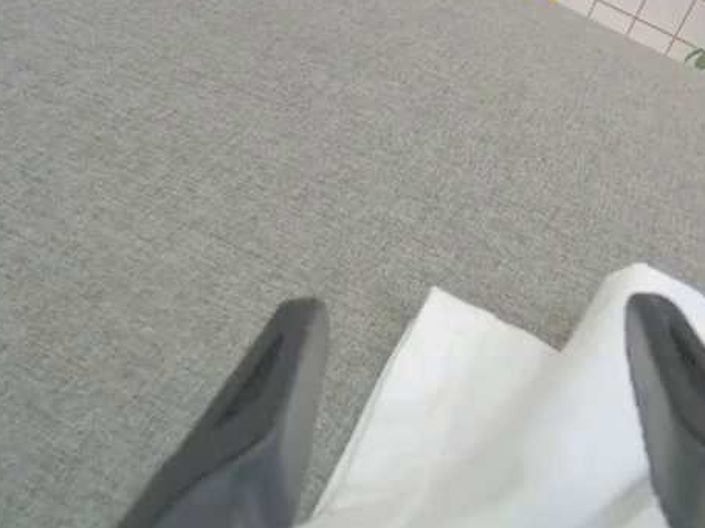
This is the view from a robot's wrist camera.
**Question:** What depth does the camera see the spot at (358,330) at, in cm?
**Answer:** 18.2 centimeters

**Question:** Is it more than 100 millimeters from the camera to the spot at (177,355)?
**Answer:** yep

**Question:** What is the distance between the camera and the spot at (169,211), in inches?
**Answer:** 7.9 inches

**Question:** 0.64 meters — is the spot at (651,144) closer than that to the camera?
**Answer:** yep

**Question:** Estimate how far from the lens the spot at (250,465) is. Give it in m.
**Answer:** 0.082 meters

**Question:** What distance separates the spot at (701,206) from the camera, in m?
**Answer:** 0.243 meters

